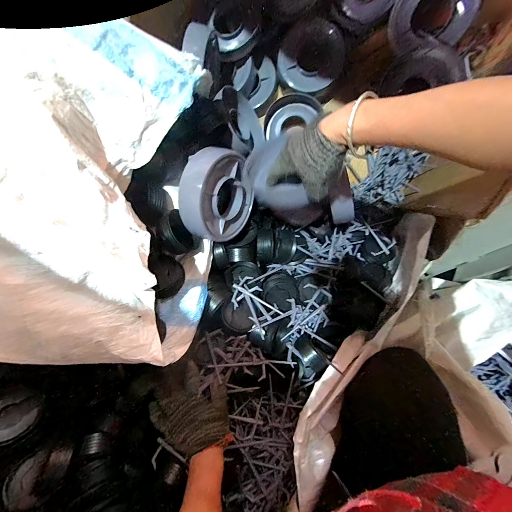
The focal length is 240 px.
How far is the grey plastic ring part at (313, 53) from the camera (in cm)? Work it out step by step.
Edge pixels: (287, 32), (343, 66)
Physical size ≈ 15.4 cm
Size in the image = √((343 − 287)² + (66 − 32)²) = 66 px
Depth = focal length × physical size / size in the image = 240 × 15.4 / 66 = 56.0 cm
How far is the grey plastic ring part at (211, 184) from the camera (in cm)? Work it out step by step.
Edge pixels: (215, 146), (215, 242)
Physical size ≈ 16.6 cm
Size in the image = 242 − 146 = 96 px
Depth = focal length × physical size / size in the image = 240 × 16.6 / 96 = 41.5 cm
